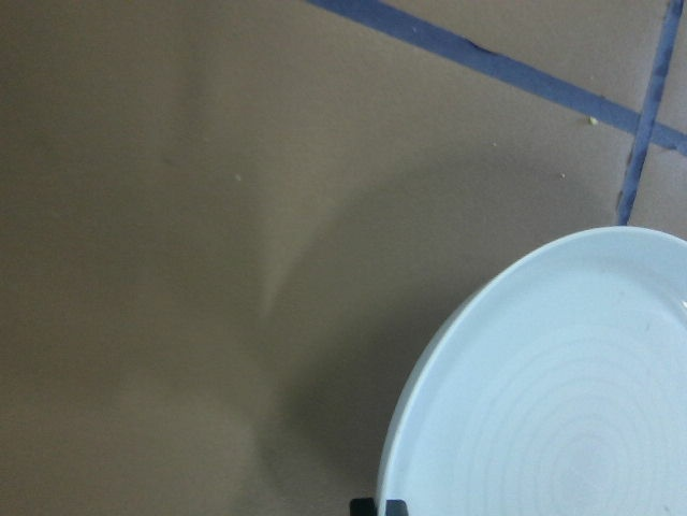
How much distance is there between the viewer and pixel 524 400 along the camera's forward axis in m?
0.195

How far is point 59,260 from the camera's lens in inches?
5.80

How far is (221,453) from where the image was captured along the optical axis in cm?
17.5

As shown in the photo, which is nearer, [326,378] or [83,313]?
[83,313]

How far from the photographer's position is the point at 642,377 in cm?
21.2

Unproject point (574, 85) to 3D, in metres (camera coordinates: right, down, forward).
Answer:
(0.097, -0.073, 0.209)

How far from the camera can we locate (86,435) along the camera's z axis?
0.516 ft

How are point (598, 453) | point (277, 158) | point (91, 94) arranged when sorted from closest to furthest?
point (91, 94) → point (277, 158) → point (598, 453)

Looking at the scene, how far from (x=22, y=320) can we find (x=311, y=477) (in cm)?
11.3

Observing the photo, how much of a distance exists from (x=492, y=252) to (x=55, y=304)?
0.520 feet

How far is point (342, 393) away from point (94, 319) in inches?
3.55

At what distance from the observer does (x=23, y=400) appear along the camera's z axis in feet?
0.489

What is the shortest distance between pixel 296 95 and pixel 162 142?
0.151ft

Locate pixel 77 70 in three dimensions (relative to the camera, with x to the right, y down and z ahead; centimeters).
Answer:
(-7.6, -5.4, 14.2)

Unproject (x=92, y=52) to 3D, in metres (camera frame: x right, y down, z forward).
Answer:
(-0.072, -0.060, 0.143)

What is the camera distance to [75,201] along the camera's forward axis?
0.147 m

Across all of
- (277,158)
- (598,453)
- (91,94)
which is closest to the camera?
(91,94)

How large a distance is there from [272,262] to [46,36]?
92 mm

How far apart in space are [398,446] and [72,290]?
0.118 m

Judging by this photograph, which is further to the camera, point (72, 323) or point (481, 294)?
point (481, 294)

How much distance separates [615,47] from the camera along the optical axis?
214 millimetres

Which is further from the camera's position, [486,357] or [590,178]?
[590,178]

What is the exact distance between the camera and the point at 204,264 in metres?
0.163
